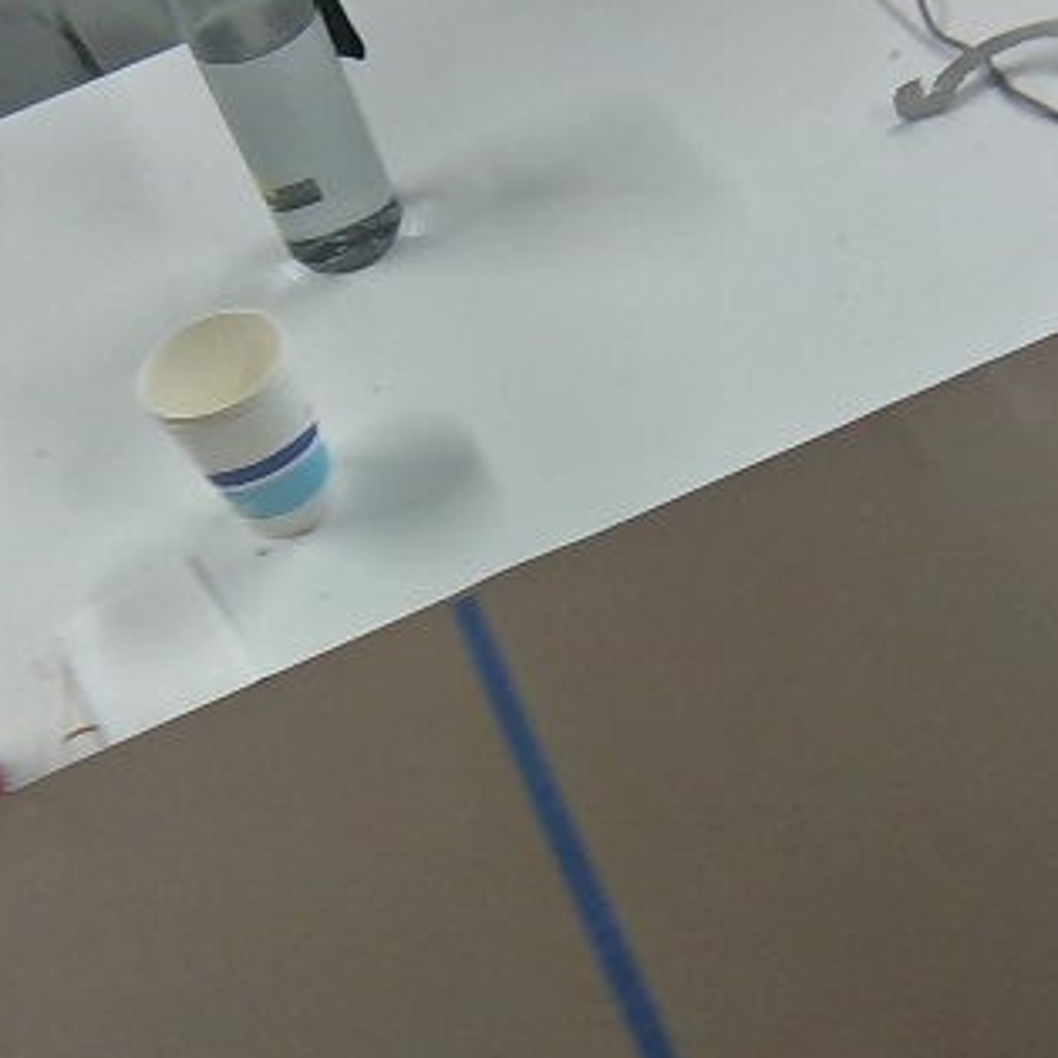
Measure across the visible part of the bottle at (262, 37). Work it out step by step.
Actual size ≈ 6.7 cm
Edge pixels: (201, 68), (322, 9)
Size in the image = √((322 − 201)² + (68 − 9)²) = 135 px
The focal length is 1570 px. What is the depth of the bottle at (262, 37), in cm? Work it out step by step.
Depth = focal length × actual size / size in the image = 1570 × 6.7 / 135 = 77.9 cm
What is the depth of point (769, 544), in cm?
54.0
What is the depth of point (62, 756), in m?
0.683
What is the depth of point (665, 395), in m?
0.748
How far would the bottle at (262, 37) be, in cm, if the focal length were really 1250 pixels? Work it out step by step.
Depth = focal length × actual size / size in the image = 1250 × 6.7 / 135 = 62.0 cm
